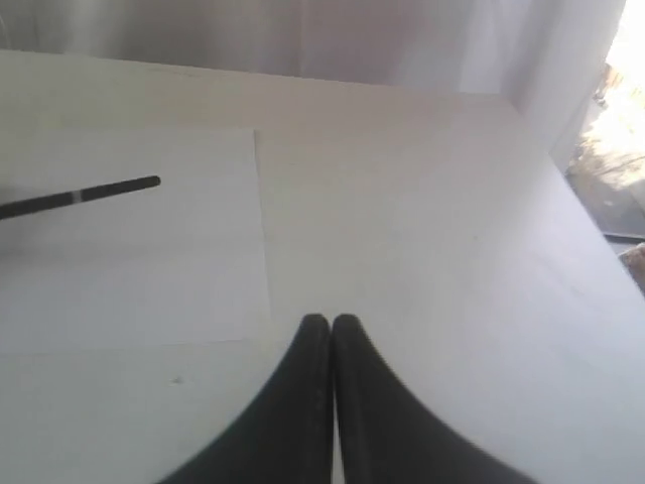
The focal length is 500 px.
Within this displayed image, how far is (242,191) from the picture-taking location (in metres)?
0.459

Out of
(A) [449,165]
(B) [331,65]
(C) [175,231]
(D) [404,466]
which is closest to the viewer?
(D) [404,466]

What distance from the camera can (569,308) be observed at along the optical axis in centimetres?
37.8

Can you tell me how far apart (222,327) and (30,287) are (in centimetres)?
13.2

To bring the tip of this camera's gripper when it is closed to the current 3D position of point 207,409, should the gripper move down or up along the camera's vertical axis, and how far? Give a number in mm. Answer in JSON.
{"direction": "down", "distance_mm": 71}

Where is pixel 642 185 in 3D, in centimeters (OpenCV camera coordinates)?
(134.2, -15.0, 209.6)

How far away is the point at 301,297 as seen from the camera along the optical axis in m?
0.355

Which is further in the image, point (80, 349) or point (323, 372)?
point (80, 349)

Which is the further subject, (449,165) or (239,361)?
(449,165)

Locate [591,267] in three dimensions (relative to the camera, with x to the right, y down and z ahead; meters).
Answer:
(0.227, 0.039, 0.421)

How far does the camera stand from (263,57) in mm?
781

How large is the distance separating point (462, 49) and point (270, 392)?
0.773 m

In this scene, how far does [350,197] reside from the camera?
468 millimetres

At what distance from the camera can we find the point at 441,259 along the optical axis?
1.338ft

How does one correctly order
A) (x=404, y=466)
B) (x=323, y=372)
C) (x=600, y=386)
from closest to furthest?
(x=404, y=466), (x=323, y=372), (x=600, y=386)

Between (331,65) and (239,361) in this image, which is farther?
(331,65)

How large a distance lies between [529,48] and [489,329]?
0.565m

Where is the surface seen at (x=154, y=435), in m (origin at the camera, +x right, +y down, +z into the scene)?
(-0.087, 0.112, 0.262)

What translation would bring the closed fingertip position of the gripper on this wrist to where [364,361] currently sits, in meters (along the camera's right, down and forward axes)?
(0.006, -0.008, -0.028)

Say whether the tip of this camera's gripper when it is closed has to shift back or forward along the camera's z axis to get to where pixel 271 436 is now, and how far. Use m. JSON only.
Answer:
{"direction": "back", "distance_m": 0.049}

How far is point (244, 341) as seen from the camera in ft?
1.042

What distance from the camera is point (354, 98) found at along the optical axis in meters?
0.667

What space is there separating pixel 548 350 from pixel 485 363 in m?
0.051

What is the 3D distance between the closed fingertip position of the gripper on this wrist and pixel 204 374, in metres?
0.197

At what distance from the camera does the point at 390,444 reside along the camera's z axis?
67 millimetres

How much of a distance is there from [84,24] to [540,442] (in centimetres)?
79.8

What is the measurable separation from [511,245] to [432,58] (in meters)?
0.437
